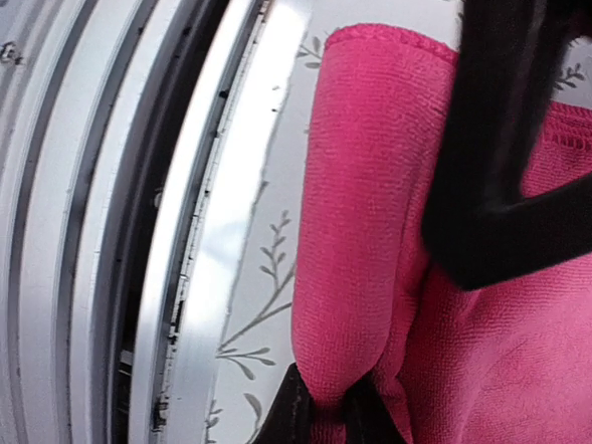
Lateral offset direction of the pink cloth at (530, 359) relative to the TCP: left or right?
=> right
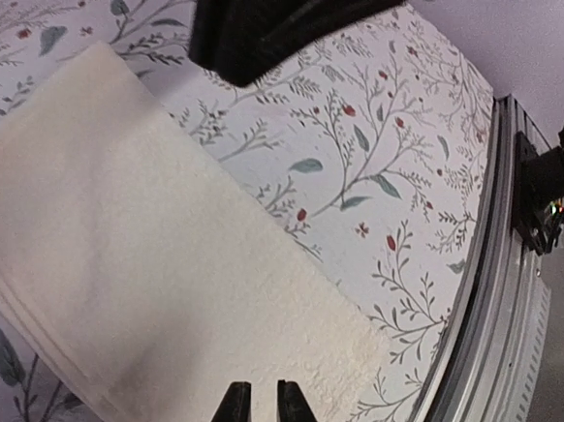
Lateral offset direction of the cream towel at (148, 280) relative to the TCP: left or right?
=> left
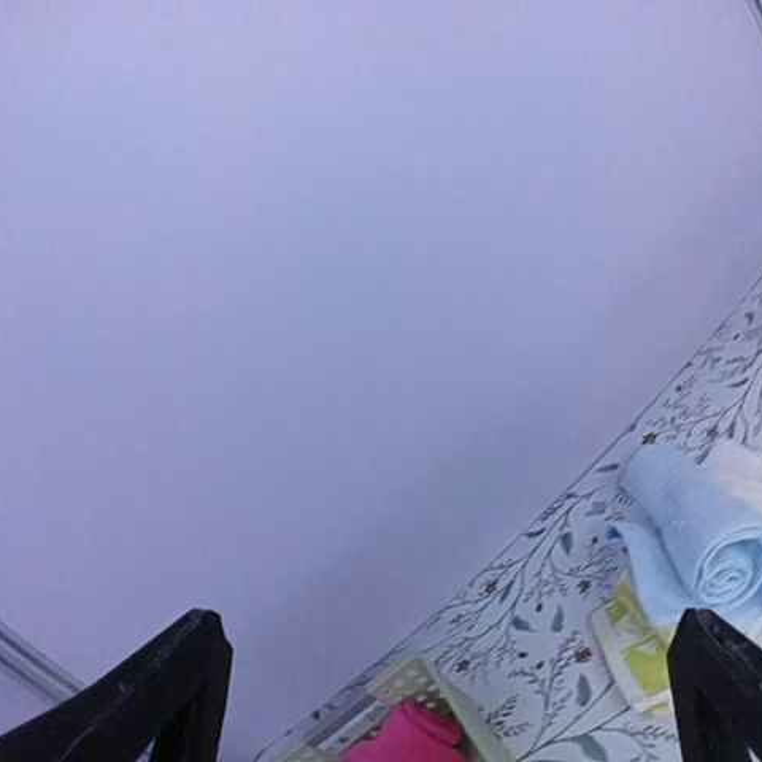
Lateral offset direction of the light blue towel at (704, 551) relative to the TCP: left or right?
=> right
